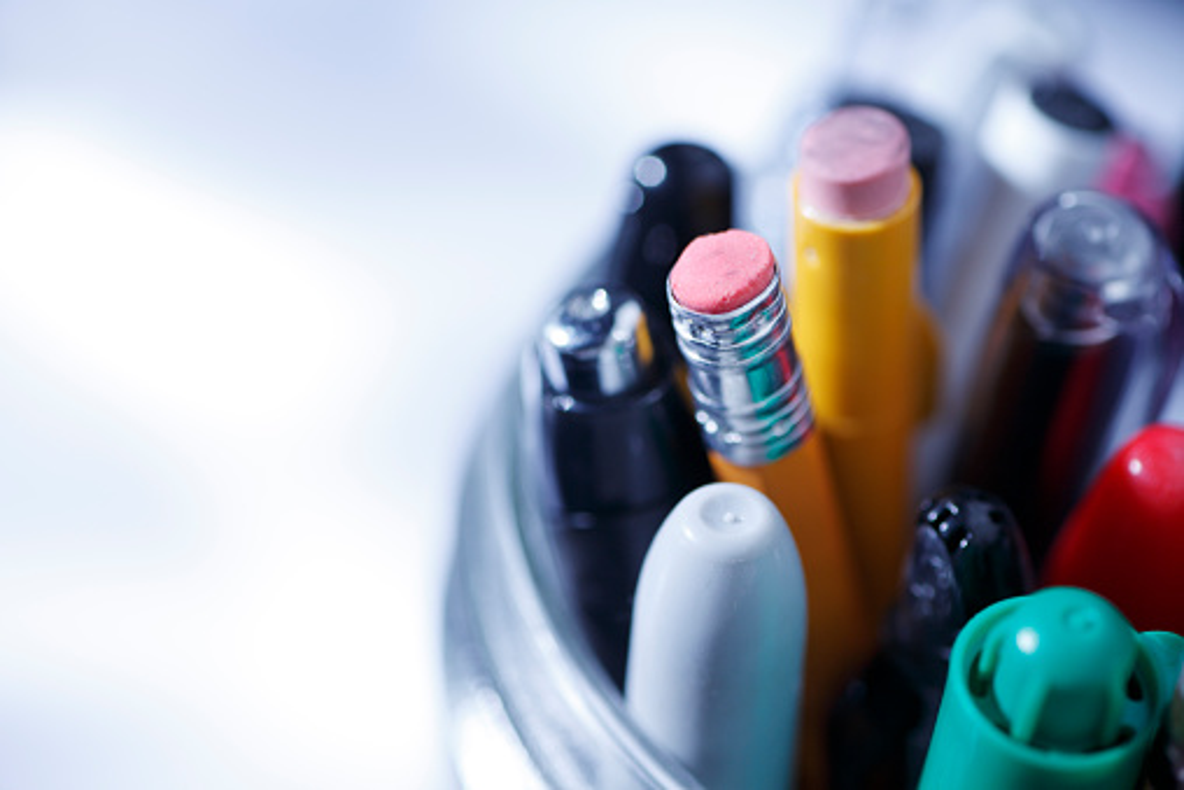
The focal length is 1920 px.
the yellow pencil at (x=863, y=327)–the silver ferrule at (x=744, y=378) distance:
2.0 cm
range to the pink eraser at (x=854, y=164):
13.3 cm
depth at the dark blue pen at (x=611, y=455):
13.1 cm
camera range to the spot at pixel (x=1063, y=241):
14.2 cm
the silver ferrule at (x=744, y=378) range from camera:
12.3 cm
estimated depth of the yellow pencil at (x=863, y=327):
14.1 cm
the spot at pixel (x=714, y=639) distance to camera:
12.3 cm
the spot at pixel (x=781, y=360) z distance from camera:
12.5 cm
